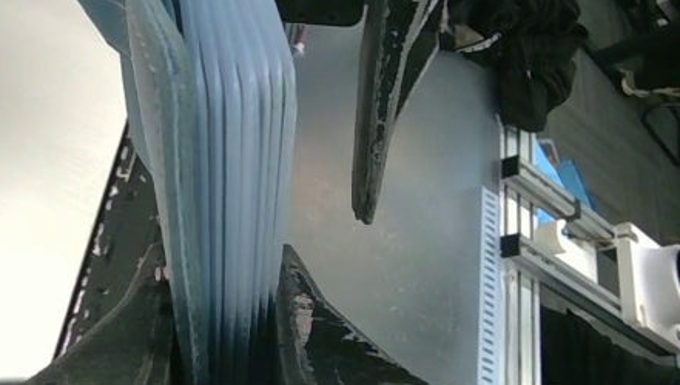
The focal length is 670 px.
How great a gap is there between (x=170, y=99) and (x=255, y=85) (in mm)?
12

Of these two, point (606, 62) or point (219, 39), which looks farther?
point (606, 62)

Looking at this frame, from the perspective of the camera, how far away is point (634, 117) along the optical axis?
3870 millimetres

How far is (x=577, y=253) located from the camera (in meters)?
0.992

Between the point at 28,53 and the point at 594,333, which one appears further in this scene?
the point at 594,333

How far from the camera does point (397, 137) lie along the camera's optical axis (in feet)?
2.539

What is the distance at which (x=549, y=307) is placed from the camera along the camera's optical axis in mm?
924

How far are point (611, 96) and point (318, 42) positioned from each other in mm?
3330

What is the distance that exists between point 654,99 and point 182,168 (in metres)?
4.383

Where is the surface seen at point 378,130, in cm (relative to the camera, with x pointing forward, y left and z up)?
(16.2, -0.9, 1.5)

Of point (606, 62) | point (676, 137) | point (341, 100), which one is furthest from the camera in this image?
point (676, 137)

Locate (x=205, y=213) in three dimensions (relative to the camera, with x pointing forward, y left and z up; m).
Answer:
(0.094, 0.019, -0.003)

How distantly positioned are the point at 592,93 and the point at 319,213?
3.209 meters

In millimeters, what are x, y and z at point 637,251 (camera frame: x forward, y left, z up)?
(1040, -424, -85)

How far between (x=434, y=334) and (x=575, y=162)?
2614 mm

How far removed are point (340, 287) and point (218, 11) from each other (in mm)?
566

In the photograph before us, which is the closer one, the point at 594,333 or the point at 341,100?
the point at 341,100

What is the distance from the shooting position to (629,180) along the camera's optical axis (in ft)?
11.660

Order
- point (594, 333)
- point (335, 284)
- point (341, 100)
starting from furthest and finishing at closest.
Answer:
point (594, 333), point (341, 100), point (335, 284)

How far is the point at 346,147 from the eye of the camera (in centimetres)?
70.4

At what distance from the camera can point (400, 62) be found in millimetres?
161

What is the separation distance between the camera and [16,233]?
1.419 feet

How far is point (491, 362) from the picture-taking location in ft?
2.594
